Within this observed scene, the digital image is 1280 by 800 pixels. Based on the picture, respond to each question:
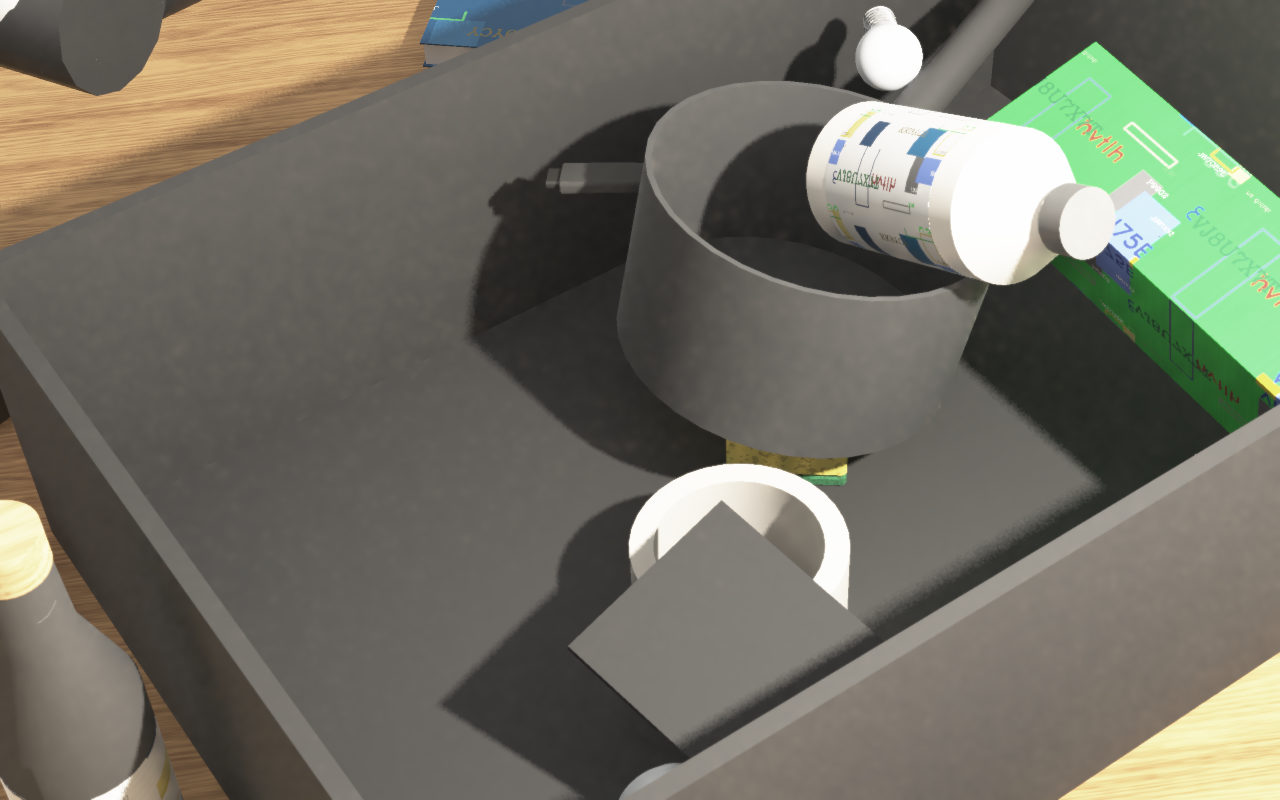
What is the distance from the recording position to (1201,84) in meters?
1.081

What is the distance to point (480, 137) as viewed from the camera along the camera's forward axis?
3.349ft

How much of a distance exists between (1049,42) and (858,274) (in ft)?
0.674

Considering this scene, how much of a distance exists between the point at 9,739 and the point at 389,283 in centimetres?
35.8

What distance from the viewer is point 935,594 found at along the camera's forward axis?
965 millimetres

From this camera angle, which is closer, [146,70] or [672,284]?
[672,284]

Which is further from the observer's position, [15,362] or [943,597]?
[943,597]

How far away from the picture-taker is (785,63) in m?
1.119

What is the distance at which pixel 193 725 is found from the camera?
898 mm

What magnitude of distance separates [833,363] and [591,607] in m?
0.161

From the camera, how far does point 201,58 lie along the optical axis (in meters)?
1.293

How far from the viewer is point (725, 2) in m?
1.066

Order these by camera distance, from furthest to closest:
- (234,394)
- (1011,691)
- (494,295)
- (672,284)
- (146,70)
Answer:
(146,70)
(494,295)
(234,394)
(672,284)
(1011,691)

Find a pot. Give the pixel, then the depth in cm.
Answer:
[764, 328], 91.6 cm

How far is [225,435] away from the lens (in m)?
1.037

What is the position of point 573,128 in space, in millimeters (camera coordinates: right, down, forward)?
(-33, -136, 1054)

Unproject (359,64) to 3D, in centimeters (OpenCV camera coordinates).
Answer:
(-17.1, -20.5, 128.1)

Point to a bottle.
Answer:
[953,192]

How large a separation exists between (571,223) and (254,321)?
18.2cm
